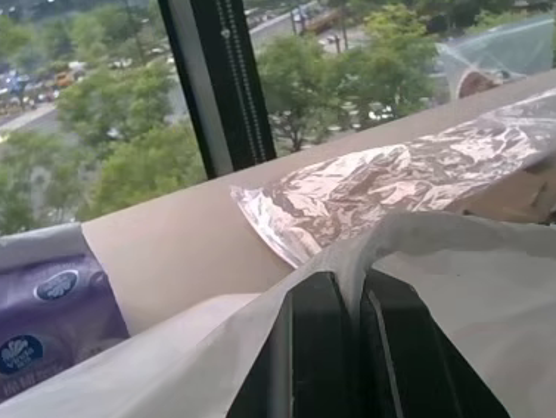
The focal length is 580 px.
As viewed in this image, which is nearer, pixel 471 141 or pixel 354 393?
pixel 354 393

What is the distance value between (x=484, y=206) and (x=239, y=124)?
69.6 centimetres

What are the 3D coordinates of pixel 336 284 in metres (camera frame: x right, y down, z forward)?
(0.009, 0.012, 0.090)

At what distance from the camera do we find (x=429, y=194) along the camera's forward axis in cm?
36.1

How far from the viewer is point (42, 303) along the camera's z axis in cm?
28.5

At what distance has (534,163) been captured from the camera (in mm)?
354

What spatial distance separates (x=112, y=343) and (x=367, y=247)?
239mm

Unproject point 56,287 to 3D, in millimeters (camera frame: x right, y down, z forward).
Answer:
(-110, 39, 291)

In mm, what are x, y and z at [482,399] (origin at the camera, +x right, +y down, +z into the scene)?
(23, 22, 64)

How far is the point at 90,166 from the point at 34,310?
0.84m

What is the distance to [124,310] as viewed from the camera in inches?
14.22

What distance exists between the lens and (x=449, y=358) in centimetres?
6.9

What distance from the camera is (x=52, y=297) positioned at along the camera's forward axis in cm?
28.7

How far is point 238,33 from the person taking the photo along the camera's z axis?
930 mm

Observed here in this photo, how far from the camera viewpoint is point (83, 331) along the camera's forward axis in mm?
297

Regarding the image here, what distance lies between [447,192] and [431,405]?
306mm

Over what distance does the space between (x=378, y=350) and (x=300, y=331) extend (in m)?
0.01

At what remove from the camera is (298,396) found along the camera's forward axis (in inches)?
2.56

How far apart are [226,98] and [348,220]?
25.04 inches
